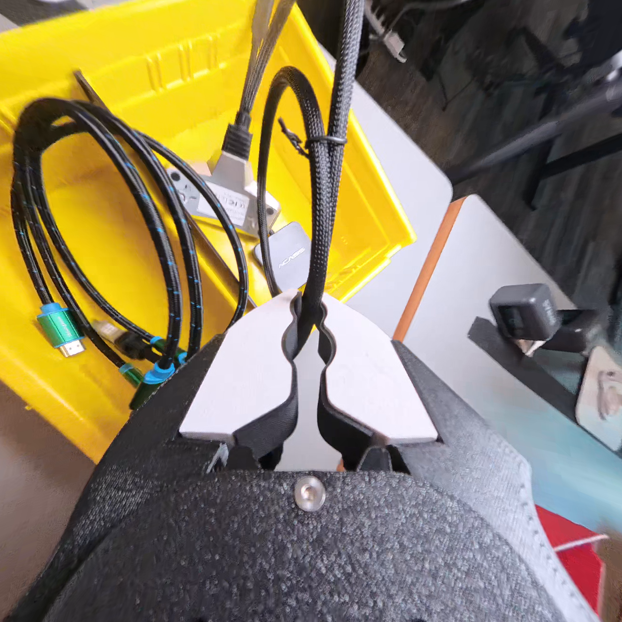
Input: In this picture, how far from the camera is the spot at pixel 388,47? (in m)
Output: roughly 1.150 m
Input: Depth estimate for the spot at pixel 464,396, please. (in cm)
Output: roughly 38.6 cm
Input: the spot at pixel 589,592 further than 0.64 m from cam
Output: no
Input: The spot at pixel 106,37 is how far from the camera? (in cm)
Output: roughly 14.5 cm
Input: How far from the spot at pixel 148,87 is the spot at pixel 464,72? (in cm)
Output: roughly 187.4 cm
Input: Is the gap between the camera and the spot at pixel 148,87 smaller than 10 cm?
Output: no
